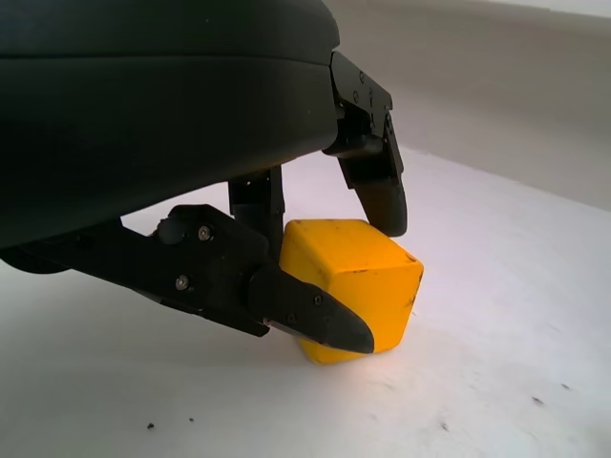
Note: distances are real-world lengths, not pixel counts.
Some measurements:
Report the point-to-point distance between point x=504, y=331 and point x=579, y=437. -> Point x=504, y=331 and point x=579, y=437 sit about 5 cm from each other.
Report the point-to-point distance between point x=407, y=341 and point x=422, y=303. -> Point x=407, y=341 and point x=422, y=303 sit about 3 cm from each other.
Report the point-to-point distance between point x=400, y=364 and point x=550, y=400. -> Point x=400, y=364 and point x=550, y=400 sit about 7 cm from each other.
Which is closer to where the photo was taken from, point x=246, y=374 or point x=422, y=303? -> Point x=246, y=374 and point x=422, y=303 differ in depth, and the closer of them is point x=246, y=374.
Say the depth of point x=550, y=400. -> Point x=550, y=400 is at a depth of 16 cm.
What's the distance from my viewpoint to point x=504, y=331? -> Point x=504, y=331 has a depth from the camera of 19 cm.
